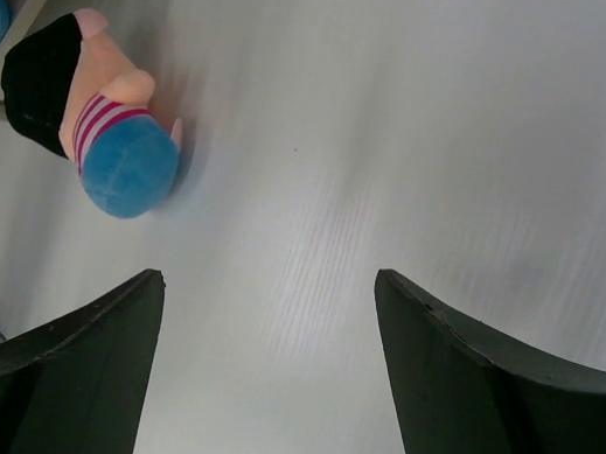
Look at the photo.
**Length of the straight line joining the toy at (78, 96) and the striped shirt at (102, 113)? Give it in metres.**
0.031 metres

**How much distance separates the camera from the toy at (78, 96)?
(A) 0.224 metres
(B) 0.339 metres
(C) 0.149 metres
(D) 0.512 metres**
B

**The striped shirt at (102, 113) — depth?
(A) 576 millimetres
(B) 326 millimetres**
B

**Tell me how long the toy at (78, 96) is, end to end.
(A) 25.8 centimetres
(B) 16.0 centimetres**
B

